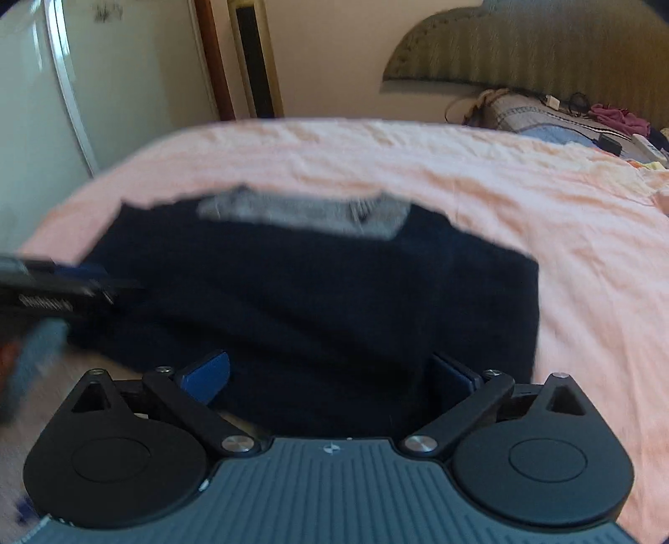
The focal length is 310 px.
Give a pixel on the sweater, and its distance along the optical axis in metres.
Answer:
[314, 293], 0.183 metres

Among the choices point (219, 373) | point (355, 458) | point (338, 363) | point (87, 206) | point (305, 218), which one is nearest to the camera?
point (355, 458)

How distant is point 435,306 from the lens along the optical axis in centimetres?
16.5

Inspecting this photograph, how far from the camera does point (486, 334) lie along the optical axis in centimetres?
15.0

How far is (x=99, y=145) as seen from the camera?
708mm

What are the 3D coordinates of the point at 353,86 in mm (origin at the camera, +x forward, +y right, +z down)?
(1062, 88, -764)

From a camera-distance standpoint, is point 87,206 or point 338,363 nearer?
point 338,363

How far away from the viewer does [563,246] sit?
0.20 m

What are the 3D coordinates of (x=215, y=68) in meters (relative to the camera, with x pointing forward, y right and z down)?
(1.113, -0.529, -0.966)

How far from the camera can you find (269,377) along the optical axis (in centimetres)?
15.2

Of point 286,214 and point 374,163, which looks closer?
point 286,214

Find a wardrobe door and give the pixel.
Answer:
[38, 105]

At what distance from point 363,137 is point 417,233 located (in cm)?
25.2

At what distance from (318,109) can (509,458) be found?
53.15 inches

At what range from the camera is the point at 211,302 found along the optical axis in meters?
0.18

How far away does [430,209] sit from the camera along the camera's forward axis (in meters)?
0.25

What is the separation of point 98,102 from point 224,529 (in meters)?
1.11

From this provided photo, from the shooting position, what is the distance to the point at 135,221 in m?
0.30

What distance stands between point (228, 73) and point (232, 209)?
1.29 meters
